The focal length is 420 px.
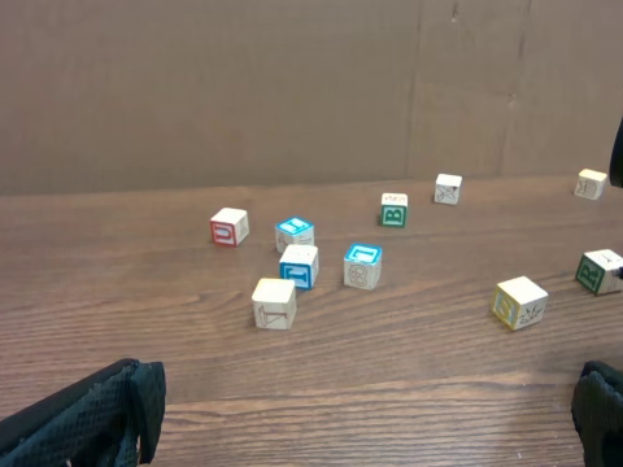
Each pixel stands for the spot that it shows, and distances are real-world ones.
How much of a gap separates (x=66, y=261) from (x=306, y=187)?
0.309 m

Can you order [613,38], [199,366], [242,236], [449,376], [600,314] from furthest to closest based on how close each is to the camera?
[613,38], [242,236], [600,314], [199,366], [449,376]

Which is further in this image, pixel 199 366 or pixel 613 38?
pixel 613 38

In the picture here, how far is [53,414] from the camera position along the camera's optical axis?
0.072 m

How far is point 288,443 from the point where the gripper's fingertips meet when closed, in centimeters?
19.6

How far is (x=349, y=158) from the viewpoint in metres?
0.626

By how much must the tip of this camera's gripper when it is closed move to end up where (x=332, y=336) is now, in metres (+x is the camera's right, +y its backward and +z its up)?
(0.010, -0.251, -0.051)

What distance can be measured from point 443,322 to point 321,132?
353 mm

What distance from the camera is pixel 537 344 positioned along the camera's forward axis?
323mm

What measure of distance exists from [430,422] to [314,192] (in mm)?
384

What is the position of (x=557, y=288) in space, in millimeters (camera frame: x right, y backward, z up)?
(236, -382, -53)

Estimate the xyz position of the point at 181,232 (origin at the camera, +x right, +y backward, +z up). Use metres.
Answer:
(-0.152, -0.514, 0.001)

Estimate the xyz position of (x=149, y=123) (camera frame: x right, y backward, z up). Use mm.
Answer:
(-225, -616, 154)

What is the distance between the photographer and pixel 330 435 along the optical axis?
267 mm

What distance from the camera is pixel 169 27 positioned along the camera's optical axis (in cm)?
55.4

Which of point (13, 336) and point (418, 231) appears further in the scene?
point (418, 231)

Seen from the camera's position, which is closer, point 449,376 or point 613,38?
point 449,376

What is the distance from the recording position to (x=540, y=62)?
1.823 ft

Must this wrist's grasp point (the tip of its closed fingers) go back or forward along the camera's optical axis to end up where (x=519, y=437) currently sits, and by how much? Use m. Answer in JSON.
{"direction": "forward", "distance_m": 0.159}

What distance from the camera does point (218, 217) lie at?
47.3 cm

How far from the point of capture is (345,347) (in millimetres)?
334

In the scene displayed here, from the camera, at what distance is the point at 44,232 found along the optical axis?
52.9cm

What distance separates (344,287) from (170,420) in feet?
0.611

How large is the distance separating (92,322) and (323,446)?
0.766ft

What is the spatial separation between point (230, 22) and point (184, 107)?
130mm

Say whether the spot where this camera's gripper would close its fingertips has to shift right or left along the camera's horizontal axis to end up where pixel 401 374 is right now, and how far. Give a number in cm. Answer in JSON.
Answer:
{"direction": "right", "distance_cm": 5.9}

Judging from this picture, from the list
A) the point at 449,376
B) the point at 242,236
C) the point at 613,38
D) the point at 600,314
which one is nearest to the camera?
the point at 449,376
